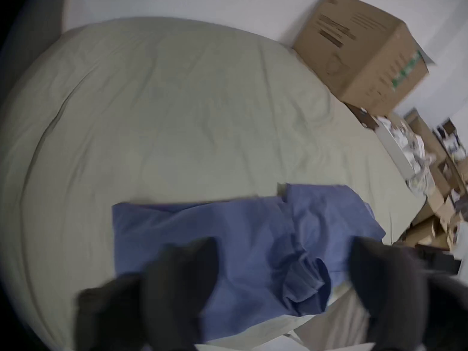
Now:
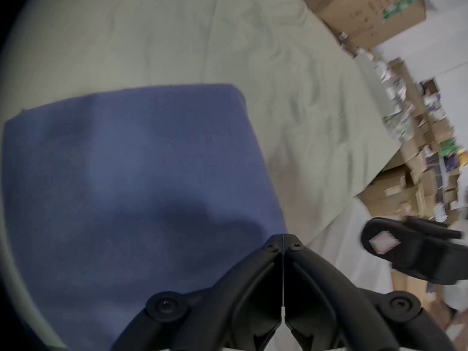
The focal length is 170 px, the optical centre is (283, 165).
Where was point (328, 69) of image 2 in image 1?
[356, 156]
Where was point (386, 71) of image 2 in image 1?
[403, 136]
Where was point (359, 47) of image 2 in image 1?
[377, 116]
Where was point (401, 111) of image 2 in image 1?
[420, 170]
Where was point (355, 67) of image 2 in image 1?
[377, 140]
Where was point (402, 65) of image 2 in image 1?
[417, 118]
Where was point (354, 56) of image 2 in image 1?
[374, 130]
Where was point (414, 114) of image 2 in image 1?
[435, 164]
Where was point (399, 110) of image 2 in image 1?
[418, 170]
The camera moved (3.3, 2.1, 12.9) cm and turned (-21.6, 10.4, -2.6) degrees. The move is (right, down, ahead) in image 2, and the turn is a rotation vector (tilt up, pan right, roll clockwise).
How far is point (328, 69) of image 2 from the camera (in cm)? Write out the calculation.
Match in image 1: (356, 156)
Lens distortion: too large to triangulate
Depth ≈ 34.5 cm
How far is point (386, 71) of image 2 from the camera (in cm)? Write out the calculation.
Match in image 1: (403, 136)
Lens distortion: too large to triangulate
Depth ≈ 56.8 cm
